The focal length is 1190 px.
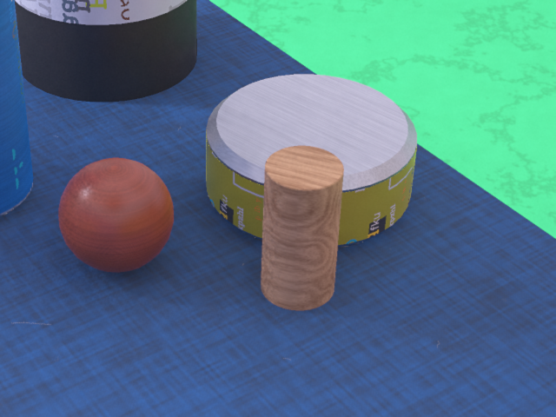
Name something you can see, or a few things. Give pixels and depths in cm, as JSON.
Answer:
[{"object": "ball", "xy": [115, 215], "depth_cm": 42.5}]

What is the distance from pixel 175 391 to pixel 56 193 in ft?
0.413

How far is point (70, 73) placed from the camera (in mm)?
544

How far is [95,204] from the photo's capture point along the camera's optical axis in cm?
42.5

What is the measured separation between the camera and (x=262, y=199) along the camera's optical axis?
17.85 inches

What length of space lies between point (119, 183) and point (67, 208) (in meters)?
0.022

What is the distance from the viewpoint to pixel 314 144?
1.524 ft

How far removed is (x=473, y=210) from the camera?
493mm

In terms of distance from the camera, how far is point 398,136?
0.471 metres

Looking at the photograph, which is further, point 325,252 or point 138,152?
point 138,152

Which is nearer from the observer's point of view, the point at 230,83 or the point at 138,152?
the point at 138,152

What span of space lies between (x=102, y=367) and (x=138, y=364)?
0.012m

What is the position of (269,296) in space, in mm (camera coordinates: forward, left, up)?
(440, 3, -33)

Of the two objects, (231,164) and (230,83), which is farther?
(230,83)

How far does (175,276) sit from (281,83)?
101 millimetres

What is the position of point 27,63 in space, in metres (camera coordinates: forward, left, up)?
(0.557, 0.117, 0.068)

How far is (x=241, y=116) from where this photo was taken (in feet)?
1.572

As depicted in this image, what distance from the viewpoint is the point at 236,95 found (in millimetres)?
493
